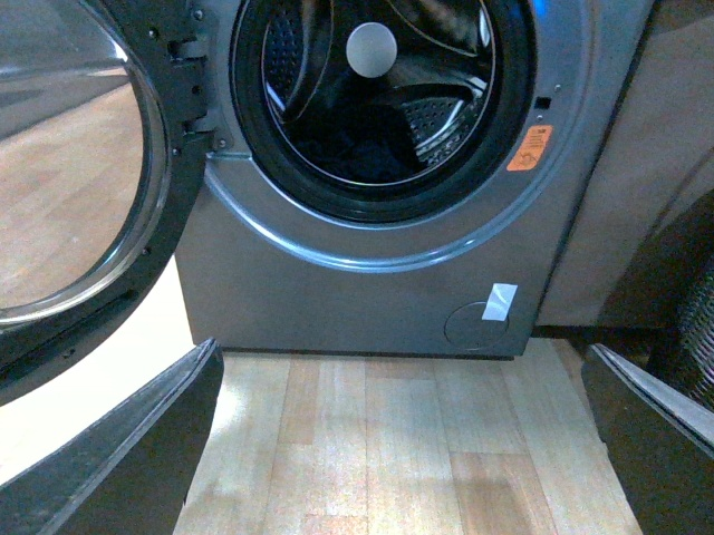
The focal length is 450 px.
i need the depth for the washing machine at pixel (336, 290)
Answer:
76.7 cm
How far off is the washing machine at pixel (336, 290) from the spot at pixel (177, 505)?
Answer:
68.3 cm
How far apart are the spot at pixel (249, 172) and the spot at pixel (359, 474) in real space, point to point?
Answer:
47.5 cm
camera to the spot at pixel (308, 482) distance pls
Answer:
65.6 cm
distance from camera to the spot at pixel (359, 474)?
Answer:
66.9 cm
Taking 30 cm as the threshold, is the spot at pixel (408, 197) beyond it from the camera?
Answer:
yep
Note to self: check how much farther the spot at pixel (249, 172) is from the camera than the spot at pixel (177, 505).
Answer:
54.7 cm
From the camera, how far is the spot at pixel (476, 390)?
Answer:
80.6 cm
